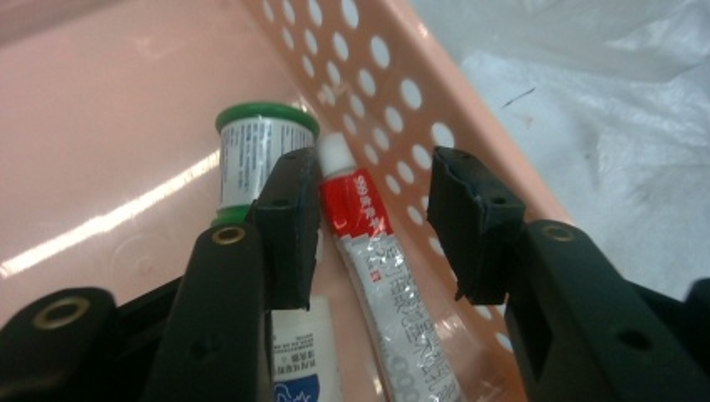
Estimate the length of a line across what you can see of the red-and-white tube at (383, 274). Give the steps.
Real size ≈ 2.3 cm
Endpoints: (355, 287), (407, 265)
Apparent size = √((407 − 355)² + (287 − 265)²) = 56 px
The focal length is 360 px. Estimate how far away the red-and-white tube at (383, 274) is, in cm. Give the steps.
Distance = focal length × real size / apparent size = 360 × 2.3 / 56 = 14.8 cm
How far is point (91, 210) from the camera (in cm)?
14.4
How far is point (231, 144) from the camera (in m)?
0.13
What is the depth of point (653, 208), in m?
0.19
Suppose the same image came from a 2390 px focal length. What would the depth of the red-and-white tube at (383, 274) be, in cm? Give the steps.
Distance = focal length × real size / apparent size = 2390 × 2.3 / 56 = 98.2 cm
